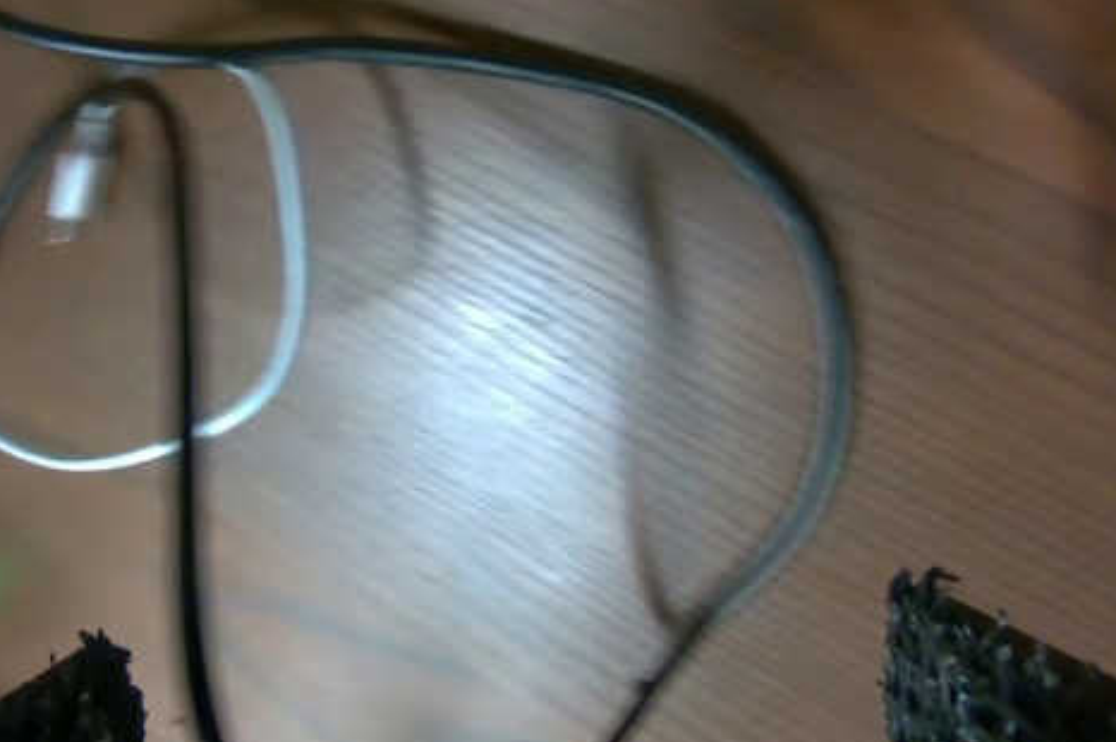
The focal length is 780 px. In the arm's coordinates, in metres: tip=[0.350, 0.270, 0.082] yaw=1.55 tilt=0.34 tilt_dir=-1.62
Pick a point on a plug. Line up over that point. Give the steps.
Plug: at (89, 156)
Where the gripper would land: (624, 399)
Gap right in the picture ≈ -0.137 m
Gap up in the picture ≈ 0.047 m
Picture right, in the arm's axes = (cos(yaw), sin(yaw)) = (cos(1.55), sin(1.55)) = (0.021, 1.000)
Picture up, in the arm's axes = (-sin(yaw), cos(yaw)) = (-1.000, 0.021)
Move = gap right × picture right + gap up × picture up = -0.137 × (0.021, 1.000) + 0.047 × (-1.000, 0.021) = (-0.050, -0.136) m
Goal = tip + move = (0.350, 0.270) + (-0.050, -0.136) = (0.300, 0.134) m
Distance to move = √((-0.050)² + (-0.136)²) = 0.145 m
Already lined up (within 0.02 m)? 0.145 ≥ 0.02, so no
